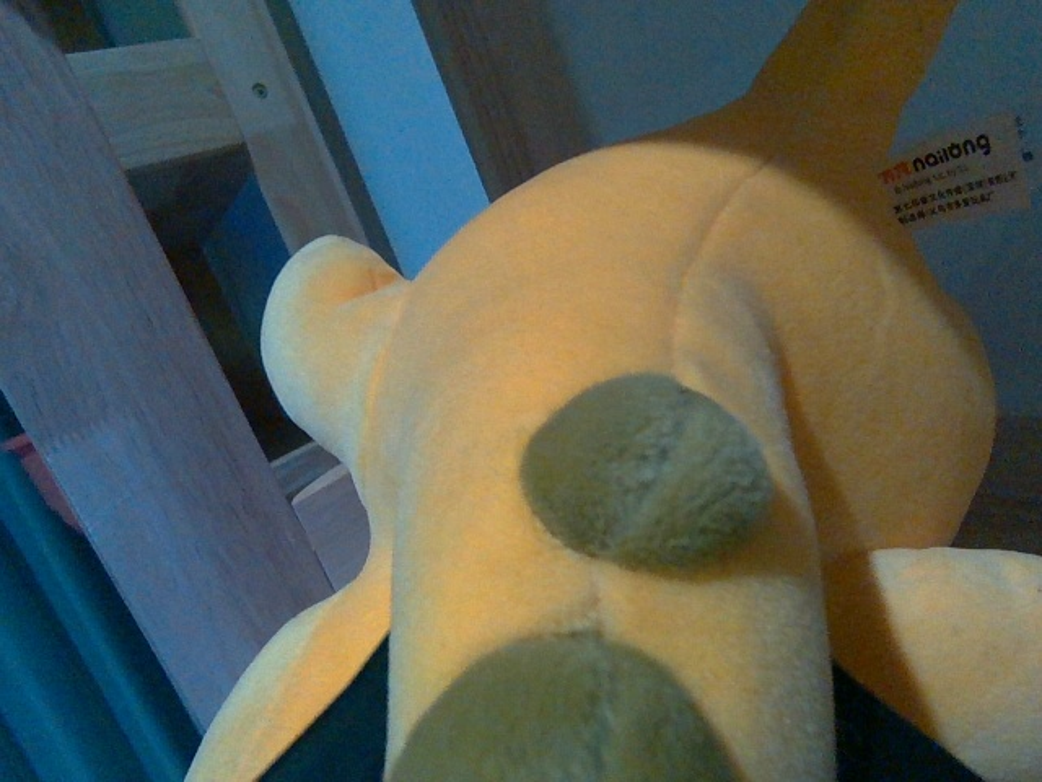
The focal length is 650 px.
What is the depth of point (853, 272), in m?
0.105
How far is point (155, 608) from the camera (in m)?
0.247
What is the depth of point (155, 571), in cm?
24.8
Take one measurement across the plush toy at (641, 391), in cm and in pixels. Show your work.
True size ~ 14.5 cm
Opposite edges: (277, 391), (993, 391)
Size in pixels = 993 - 277 = 716 px
